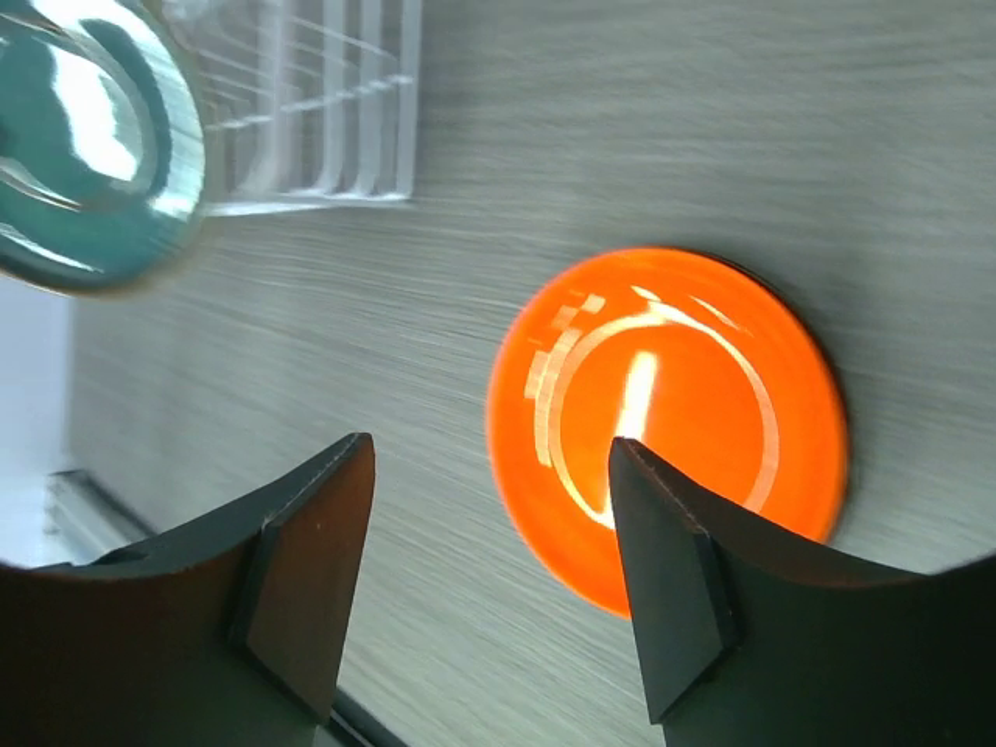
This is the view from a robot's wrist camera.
**Question:** What's the forward offset of the orange plate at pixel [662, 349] from the fingertips along the tool axis?
(A) 44 mm (B) 178 mm (C) 88 mm (D) 358 mm
**Answer:** C

**Question:** Do you need to move left to be aligned with the orange plate?
(A) No (B) Yes
**Answer:** A

